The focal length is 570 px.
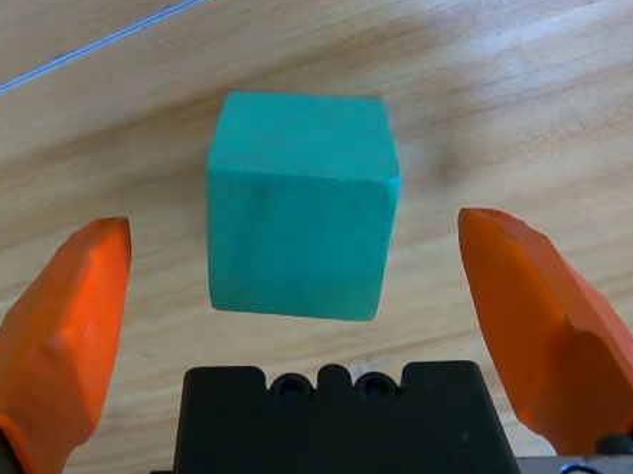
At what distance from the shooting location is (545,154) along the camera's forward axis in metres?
0.157

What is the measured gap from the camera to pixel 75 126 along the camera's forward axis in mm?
151

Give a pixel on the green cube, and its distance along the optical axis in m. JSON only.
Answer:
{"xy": [303, 203], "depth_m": 0.117}

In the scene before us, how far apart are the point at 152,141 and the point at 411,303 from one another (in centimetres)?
9.8

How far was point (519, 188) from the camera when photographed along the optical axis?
16.3 centimetres

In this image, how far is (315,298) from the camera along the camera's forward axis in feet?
0.437

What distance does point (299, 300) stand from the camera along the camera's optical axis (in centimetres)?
13.3

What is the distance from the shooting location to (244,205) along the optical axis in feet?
0.385

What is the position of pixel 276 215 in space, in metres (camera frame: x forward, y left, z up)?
(0.119, 0.009, 0.005)

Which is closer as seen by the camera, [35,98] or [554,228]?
[35,98]

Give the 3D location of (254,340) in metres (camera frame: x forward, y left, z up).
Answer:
(0.202, 0.022, -0.037)

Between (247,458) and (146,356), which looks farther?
(146,356)

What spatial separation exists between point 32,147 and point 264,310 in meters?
0.084

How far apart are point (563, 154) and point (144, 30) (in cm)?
11.4

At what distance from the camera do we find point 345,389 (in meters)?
0.080

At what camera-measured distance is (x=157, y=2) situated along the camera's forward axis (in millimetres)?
131
